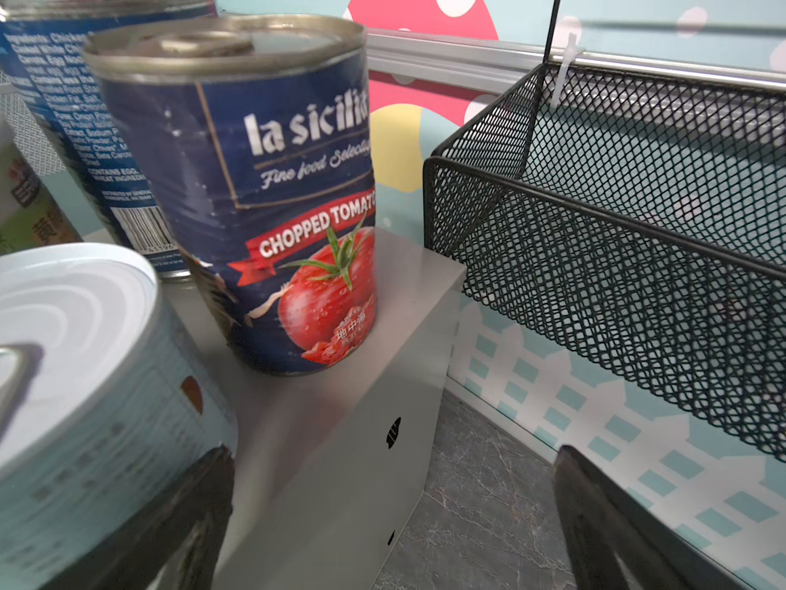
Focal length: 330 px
Q: To reach the white-lidded can at (117, 412), how far do I go left or right, up or down, forward or back?
A: left by 60 mm / up by 31 mm / back by 8 mm
